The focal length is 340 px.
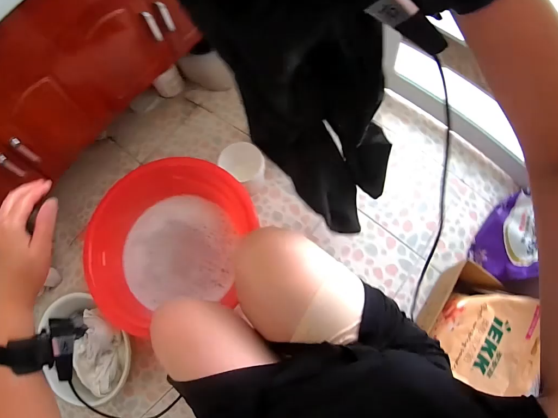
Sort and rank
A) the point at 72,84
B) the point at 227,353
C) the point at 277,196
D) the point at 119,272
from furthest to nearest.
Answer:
the point at 277,196
the point at 119,272
the point at 72,84
the point at 227,353

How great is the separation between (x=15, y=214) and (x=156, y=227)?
708 millimetres

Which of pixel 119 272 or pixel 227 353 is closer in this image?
pixel 227 353

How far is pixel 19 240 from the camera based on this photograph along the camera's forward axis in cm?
25.2

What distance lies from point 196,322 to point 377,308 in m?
0.281

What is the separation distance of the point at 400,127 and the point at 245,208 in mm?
618

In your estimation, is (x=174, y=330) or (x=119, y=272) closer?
(x=174, y=330)

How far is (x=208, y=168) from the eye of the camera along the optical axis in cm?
82.8

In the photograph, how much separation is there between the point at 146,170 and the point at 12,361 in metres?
0.666

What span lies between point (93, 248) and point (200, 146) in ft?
1.690

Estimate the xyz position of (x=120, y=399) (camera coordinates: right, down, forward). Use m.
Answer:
(-0.453, 0.588, 0.810)

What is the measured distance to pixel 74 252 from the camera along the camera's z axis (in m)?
0.997

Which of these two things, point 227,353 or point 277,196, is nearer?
point 227,353

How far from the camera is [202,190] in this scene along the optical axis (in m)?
0.847

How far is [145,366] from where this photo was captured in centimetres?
82.7

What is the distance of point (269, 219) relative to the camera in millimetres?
1004

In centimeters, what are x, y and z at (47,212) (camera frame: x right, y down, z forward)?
(-23.3, 0.3, 28.0)

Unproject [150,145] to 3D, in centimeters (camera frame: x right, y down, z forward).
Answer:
(-46.2, -23.3, 113.3)

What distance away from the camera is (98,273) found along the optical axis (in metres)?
0.807

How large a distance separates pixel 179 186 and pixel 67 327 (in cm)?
58.8

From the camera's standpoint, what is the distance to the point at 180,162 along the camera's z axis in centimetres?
83.3

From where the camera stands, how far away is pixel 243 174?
96.7 centimetres

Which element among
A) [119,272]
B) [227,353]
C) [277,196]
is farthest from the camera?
[277,196]
